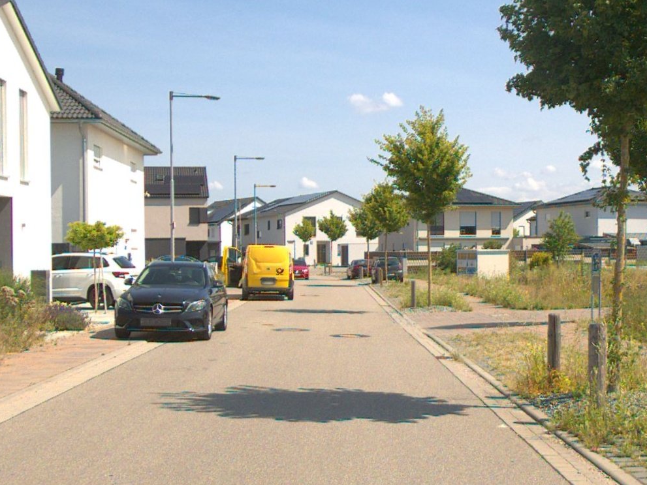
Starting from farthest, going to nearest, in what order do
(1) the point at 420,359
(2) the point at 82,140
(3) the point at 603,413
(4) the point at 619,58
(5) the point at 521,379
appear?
(2) the point at 82,140 > (1) the point at 420,359 > (5) the point at 521,379 > (4) the point at 619,58 > (3) the point at 603,413

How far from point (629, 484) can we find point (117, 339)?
45.5 ft

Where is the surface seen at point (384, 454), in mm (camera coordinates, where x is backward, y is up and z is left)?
(-8369, -1612, -487)

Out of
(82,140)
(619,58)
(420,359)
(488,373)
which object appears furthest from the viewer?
(82,140)

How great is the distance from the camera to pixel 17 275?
23147 mm

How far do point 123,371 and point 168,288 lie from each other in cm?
513

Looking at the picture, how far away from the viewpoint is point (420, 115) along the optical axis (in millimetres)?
31697

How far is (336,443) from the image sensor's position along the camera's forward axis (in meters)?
8.83

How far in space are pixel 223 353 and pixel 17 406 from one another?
21.8 feet

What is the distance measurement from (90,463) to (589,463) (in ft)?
12.5

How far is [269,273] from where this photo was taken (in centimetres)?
3954

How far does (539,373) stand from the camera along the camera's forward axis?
39.8ft

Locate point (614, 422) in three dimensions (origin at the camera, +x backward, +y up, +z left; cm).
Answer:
(-936, -154, -262)

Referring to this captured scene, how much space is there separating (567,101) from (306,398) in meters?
4.18

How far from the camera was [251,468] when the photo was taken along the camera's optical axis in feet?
25.4

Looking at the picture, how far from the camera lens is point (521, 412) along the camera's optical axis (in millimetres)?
10766

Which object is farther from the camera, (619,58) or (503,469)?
(619,58)

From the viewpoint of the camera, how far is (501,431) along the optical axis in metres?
9.53

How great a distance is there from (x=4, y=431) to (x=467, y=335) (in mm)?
12812

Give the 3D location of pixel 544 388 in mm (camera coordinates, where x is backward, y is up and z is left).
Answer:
(-11901, -1582, -2519)

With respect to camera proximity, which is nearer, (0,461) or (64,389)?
(0,461)

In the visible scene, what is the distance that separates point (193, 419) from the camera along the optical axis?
1024cm

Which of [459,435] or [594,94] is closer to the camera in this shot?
[459,435]
